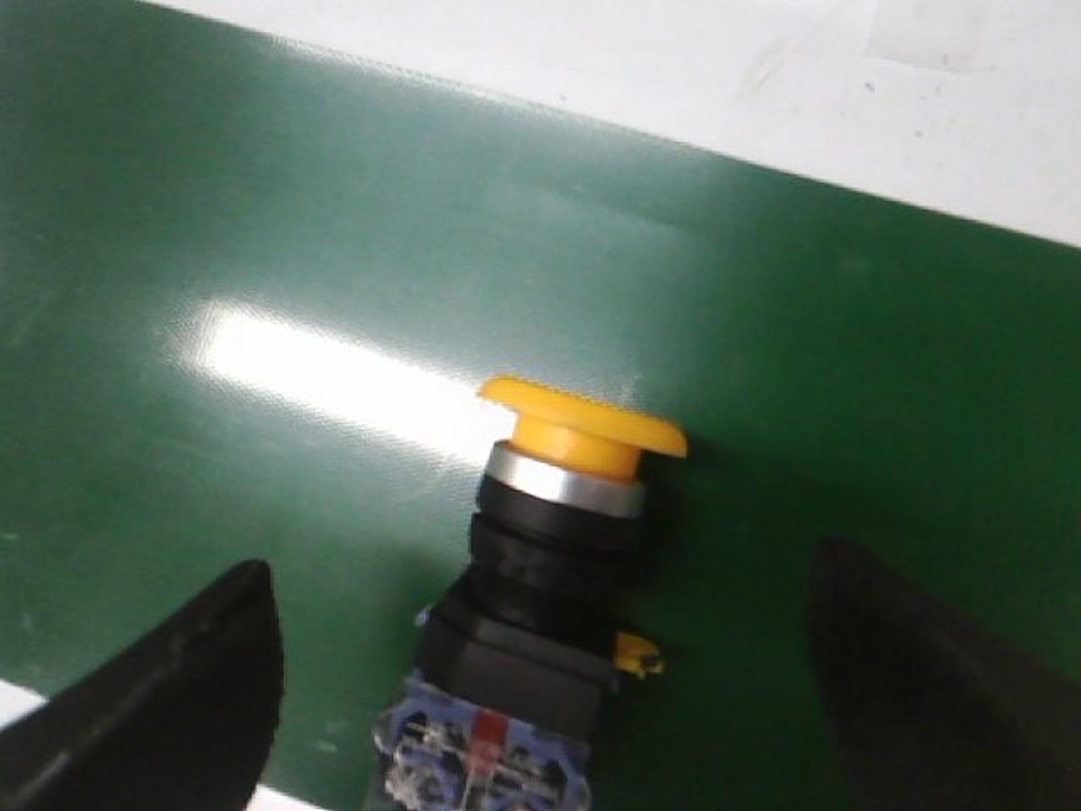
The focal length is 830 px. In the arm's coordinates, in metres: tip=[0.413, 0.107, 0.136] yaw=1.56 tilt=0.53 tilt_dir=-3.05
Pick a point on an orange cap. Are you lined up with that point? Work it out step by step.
Orange cap: pixel (583, 424)
Where the gripper would land: (563, 600)
Error right in the image ≈ 0.005 m
Error up in the image ≈ 0.029 m
Image right, in the arm's axes = (cos(yaw), sin(yaw)) = (cos(1.56), sin(1.56)) = (0.011, 1.000)
Image up, in the arm's axes = (-sin(yaw), cos(yaw)) = (-1.000, 0.011)
Move = error right * image right + error up * image up = 0.005 * (0.011, 1.000) + 0.029 * (-1.000, 0.011) = (-0.029, 0.005) m
Target = tip + move = (0.413, 0.107) + (-0.029, 0.005) = (0.384, 0.112) m
Distance to move = sqrt((-0.029)^2 + 0.005^2) = 0.029 m
Lined up (within 0.02 m)? 0.029 >= 0.02, so no
